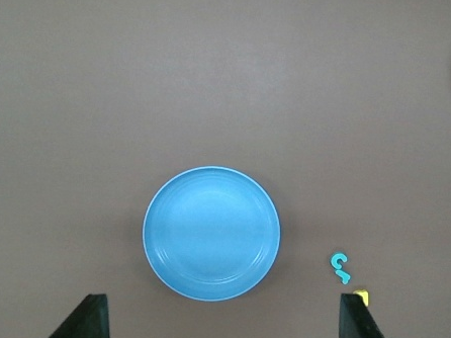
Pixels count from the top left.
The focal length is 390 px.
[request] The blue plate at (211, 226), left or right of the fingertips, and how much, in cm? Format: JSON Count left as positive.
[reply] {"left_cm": 4.7}
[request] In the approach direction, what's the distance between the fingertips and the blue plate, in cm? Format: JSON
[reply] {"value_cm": 41.8}
